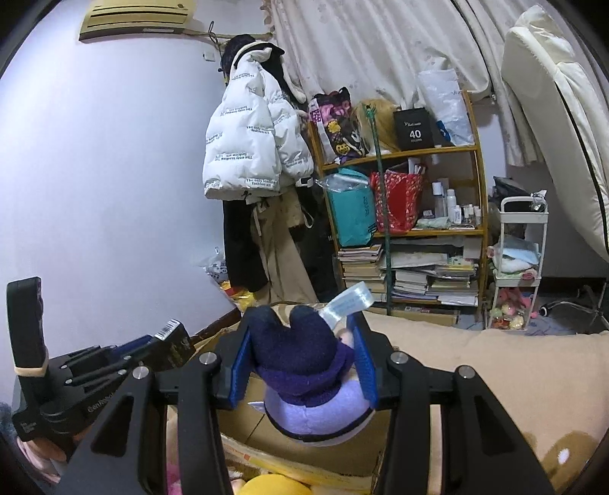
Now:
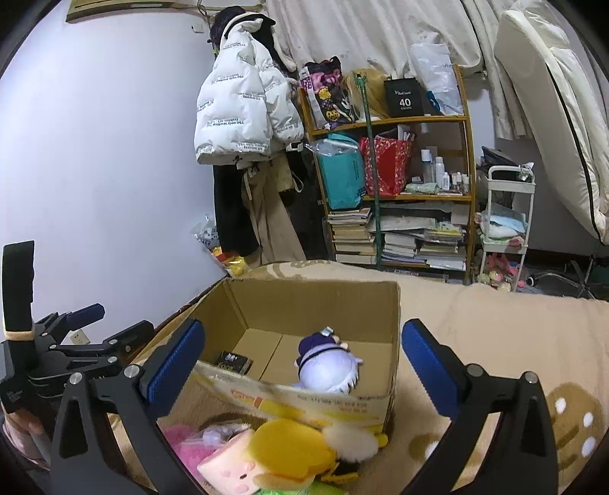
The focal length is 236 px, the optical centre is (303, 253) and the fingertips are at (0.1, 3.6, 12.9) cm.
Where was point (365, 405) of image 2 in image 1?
[348, 479]
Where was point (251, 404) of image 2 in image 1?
[241, 457]
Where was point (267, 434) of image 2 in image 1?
[255, 486]
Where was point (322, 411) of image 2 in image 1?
[306, 475]
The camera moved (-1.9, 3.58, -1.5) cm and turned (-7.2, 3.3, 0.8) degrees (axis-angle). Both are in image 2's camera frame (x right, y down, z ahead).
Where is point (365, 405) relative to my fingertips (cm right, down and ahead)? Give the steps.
In image 1: (348, 479)
Lens distortion: too large to triangulate
Depth by eye ≈ 14.9 cm
Right of the camera ≈ 4.8 cm
Down from the camera ≈ 11.7 cm
Offset = (right, down, depth) − fingertips = (4.8, 11.7, 14.9) − (0.1, 3.6, 12.9) = (4.7, 8.1, 2.0) cm
Would the fingertips close on that exact spot? no
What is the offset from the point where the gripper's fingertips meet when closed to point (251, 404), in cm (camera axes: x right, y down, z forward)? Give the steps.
In image 1: (241, 457)
Lens distortion: too large to triangulate
Depth by eye ≈ 22.9 cm
Right of the camera ≈ -6.2 cm
Down from the camera ≈ 17.8 cm
Offset = (right, down, depth) − fingertips = (-6.2, 17.8, 22.9) − (0.1, 3.6, 12.9) = (-6.3, 14.2, 10.0) cm
Would the fingertips close on that exact spot? no
